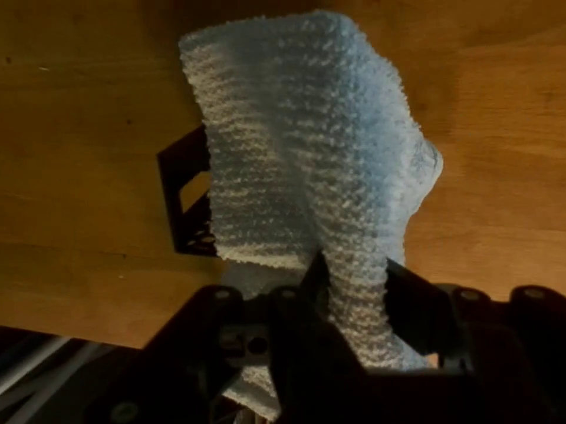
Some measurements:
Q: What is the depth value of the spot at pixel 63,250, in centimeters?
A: 54.8
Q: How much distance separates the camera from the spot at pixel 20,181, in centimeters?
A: 51.2
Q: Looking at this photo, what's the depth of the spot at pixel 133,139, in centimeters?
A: 44.7
